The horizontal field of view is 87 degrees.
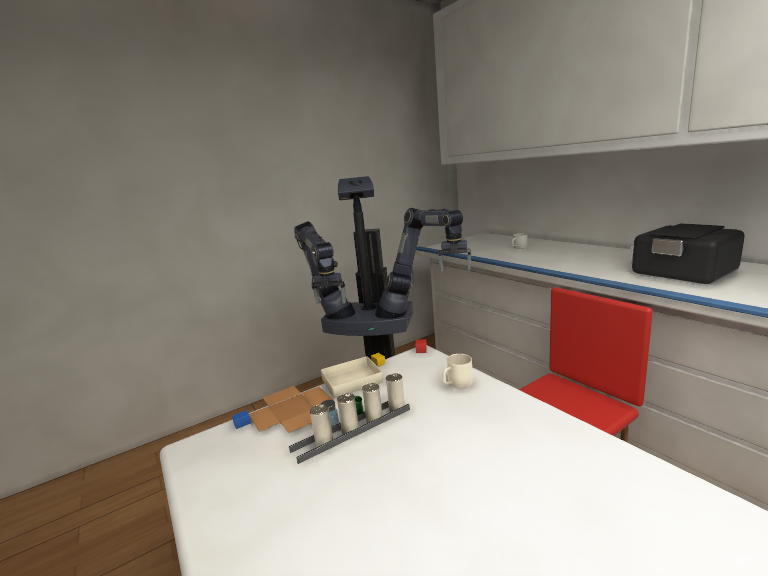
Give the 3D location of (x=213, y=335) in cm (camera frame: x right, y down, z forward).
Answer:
(-112.9, 31.5, 270.1)

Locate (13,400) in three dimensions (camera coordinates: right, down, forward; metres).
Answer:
(-1.991, 0.605, 2.191)

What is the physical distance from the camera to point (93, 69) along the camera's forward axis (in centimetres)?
210.8

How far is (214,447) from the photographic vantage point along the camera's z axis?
4.179 ft

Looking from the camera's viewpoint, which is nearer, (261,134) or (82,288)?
(82,288)

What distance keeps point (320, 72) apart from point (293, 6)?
0.40m

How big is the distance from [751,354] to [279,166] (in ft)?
8.57

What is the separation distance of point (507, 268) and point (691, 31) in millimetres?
1237

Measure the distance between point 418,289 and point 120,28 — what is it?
2615 mm

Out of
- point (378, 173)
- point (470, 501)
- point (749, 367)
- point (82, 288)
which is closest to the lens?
point (470, 501)

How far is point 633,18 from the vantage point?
1.67 metres

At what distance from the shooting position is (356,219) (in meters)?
2.12

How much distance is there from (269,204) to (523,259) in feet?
5.49

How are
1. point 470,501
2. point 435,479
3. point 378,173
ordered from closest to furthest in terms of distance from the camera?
point 470,501 → point 435,479 → point 378,173

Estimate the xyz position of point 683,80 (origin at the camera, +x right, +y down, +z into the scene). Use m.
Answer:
(1.163, -0.806, 1.583)

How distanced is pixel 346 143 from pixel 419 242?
102.8 centimetres

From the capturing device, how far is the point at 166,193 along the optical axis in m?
2.40

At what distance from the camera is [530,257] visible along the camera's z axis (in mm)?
2437

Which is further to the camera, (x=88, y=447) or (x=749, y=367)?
(x=88, y=447)

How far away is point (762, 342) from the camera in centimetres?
147.5

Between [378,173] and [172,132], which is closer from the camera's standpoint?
[172,132]

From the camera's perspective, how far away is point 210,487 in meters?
1.11

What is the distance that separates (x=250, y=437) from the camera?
4.280ft
